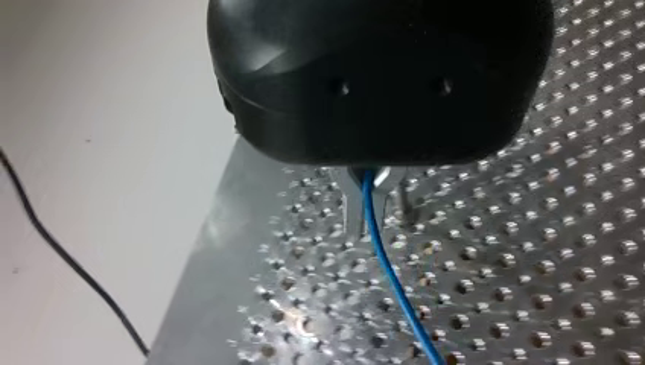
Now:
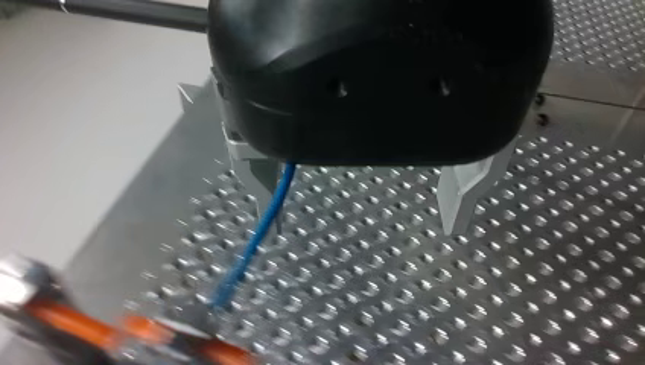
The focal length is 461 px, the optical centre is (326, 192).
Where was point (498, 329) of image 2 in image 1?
[607, 85]
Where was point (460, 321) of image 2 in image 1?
[573, 84]
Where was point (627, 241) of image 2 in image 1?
out of view
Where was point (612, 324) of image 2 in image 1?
out of view
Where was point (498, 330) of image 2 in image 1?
[607, 87]
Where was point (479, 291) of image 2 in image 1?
[592, 59]
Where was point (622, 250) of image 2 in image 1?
out of view
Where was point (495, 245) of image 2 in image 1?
[609, 22]
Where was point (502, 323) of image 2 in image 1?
[611, 80]
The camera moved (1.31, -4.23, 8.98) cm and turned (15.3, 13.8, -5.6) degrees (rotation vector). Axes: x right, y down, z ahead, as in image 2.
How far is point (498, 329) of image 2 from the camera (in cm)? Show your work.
Match in image 1: (607, 85)
Lens distortion: small
Corrected for the turn = (607, 85) rotated by (-15.3, -13.8, 5.6) degrees = (471, 234)
Shift in y = 234 − 329 = -95 px
Pixels from centre = 234 − 192 = 42 px
Depth = (focal length × move down − pixels from centre × move ahead) ÷ shift = (461 × (-4.23) − 42 × 8.98) ÷ (-95) = (-1950.03 − 377.16) ÷ (-95) = -2327.19 ÷ (-95) = 24.5 cm
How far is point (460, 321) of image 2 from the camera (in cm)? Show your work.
Match in image 1: (573, 84)
Lens distortion: small
Corrected for the turn = (573, 84) rotated by (-15.3, -13.8, 5.6) degrees = (443, 230)
Shift in y = 230 − 321 = -91 px
Pixels from centre = 230 − 192 = 38 px
Depth = (focal length × move down − pixels from centre × move ahead) ÷ shift = (461 × (-4.23) − 38 × 8.98) ÷ (-91) = (-1950.03 − 341.24) ÷ (-91) = -2291.27 ÷ (-91) = 25.2 cm
